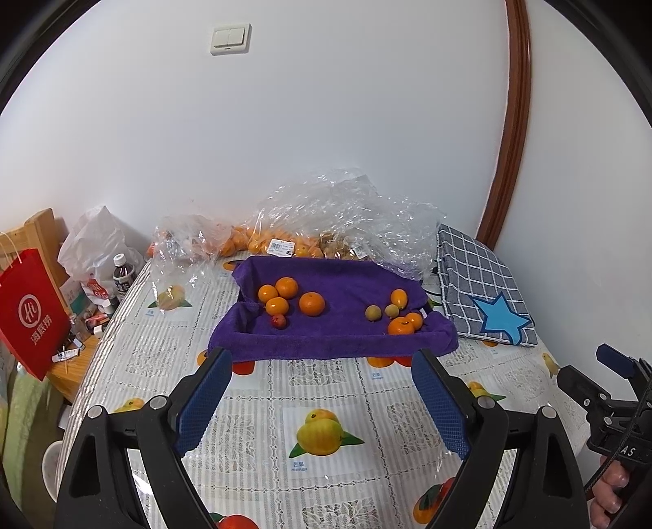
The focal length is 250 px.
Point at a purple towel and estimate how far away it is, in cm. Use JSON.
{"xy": [349, 285], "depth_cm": 49.0}
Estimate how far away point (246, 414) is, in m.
0.26
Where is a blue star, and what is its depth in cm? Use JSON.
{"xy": [501, 318], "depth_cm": 42.3}
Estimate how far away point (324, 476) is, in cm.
20.9
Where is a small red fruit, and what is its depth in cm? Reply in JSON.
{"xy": [279, 320], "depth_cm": 37.2}
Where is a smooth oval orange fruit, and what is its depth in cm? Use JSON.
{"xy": [311, 304], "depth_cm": 40.0}
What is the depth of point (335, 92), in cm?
45.5
